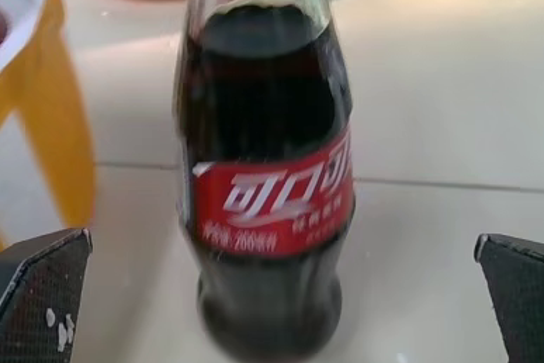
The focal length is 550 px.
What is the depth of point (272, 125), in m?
0.14
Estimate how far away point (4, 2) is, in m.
0.21
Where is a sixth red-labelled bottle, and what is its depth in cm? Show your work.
Location: (267, 148)
Endpoints: (178, 125), (349, 120)
Span in pixels = √((349 − 178)² + (125 − 120)²) = 171 px
Physical span ≈ 4.8 cm
Distance from the camera = focal length × physical span / span in pixels = 550 × 4.8 / 171 = 15.4 cm
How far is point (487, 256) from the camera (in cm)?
10.0
